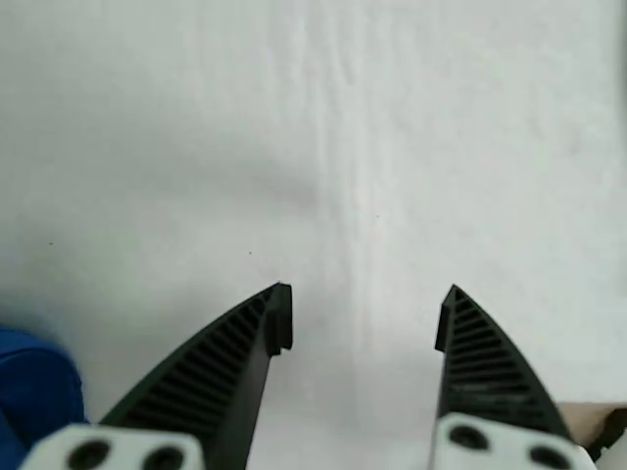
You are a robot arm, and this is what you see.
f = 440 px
[request] Which object has the greater depth, the spot at pixel (303, 36) or the spot at pixel (590, 298)? Tell me briefly.
[reply] Looks like the spot at pixel (590, 298).
[request] Could you check if the spot at pixel (316, 278) is closer to the camera than 400 millimeters? (yes/no)
[reply] yes
[request] Tell me the distance between the spot at pixel (316, 278) and the spot at pixel (314, 233). Tell me briefly.
[reply] approx 20 millimeters
